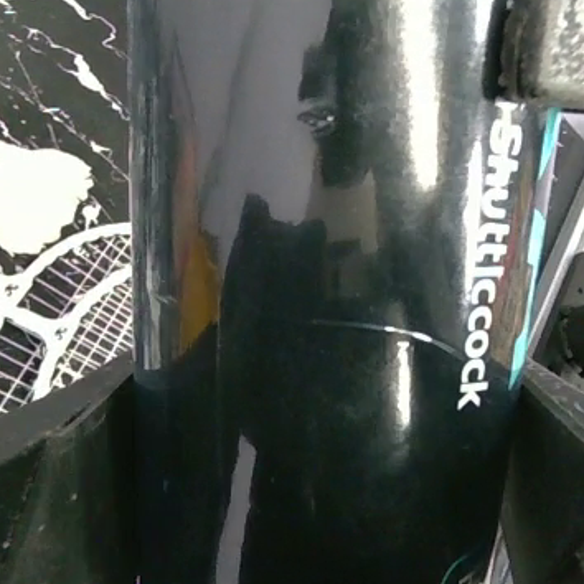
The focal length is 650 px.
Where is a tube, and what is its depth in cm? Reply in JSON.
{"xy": [339, 178], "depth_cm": 8.1}
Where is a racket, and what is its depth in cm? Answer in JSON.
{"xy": [60, 322], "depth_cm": 35.5}
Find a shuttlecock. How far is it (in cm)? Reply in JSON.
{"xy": [27, 192], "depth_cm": 34.8}
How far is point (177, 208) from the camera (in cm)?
9.0
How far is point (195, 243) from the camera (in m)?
0.09
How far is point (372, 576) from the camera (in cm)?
9.4
